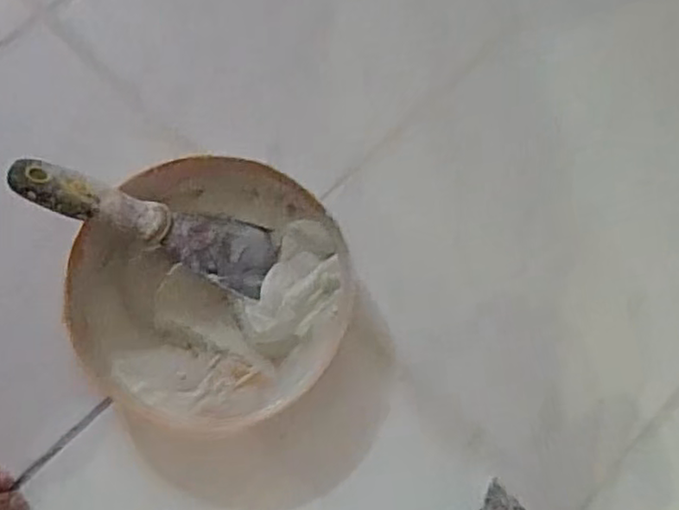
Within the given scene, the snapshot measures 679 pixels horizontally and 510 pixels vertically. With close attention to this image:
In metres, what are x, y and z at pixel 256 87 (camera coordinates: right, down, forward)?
(-0.074, -0.149, 0.583)

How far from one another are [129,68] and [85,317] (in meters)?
0.235

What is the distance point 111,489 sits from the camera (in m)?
0.466

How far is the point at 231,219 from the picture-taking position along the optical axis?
506 mm

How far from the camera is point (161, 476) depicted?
0.470m

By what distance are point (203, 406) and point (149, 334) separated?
0.219 feet

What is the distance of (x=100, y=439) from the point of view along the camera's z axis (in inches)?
18.63

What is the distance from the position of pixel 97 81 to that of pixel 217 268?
0.221m

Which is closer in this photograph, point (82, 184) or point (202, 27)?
point (82, 184)

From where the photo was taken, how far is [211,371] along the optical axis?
0.487m

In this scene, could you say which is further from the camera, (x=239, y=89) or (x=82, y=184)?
(x=239, y=89)

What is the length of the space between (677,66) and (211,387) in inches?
19.32

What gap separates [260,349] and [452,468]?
16.5cm

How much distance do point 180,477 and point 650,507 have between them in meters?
0.347

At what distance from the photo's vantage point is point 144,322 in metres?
0.483

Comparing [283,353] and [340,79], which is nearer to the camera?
[283,353]

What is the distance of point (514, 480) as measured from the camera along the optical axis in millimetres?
472

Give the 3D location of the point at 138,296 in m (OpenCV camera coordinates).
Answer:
(-0.147, 0.031, 0.479)

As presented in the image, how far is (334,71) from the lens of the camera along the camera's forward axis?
588mm

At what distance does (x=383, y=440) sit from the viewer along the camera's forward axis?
18.98 inches

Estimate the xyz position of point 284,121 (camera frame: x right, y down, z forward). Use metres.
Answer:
(-0.048, -0.117, 0.573)
